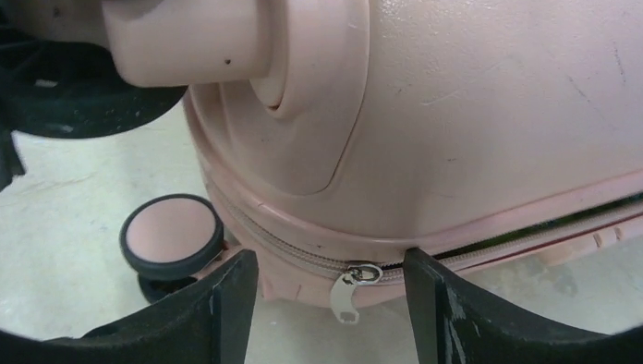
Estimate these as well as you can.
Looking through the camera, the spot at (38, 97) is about 87 mm away.
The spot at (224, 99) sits 125 mm from the camera.
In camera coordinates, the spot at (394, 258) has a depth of 148 mm.
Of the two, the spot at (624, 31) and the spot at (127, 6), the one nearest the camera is the spot at (127, 6).
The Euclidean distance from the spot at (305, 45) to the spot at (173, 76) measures 29 mm.
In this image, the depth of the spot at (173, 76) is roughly 87 mm.
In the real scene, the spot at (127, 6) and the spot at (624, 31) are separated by 118 mm, point to point.
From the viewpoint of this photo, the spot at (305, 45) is 83 mm away.
